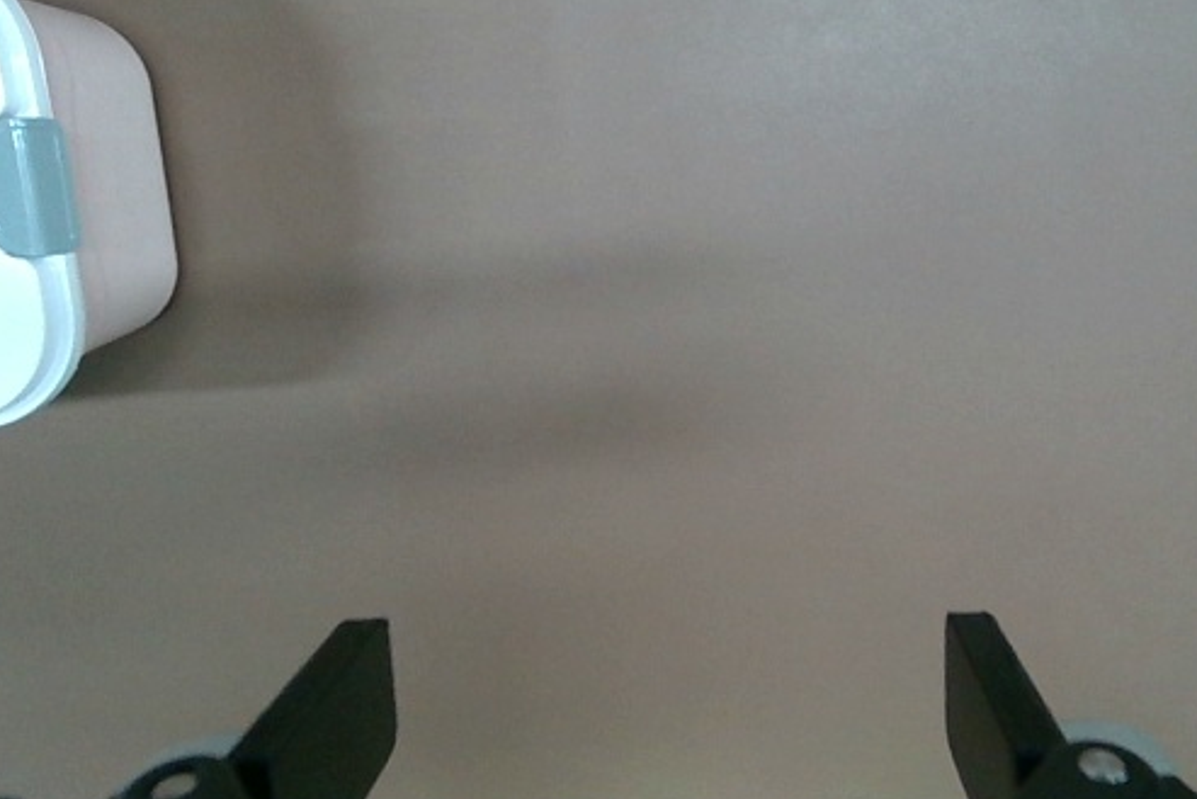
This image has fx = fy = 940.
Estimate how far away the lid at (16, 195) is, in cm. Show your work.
Physical size ≈ 20.3 cm
Edge pixels: (16, 3), (16, 418)
Apparent size = 418 - 3 = 415 px
Depth = focal length * physical size / apparent size = 940 * 20.3 / 415 = 46.0 cm
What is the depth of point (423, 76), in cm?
57.6
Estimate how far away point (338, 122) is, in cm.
58.2
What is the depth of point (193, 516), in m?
0.63
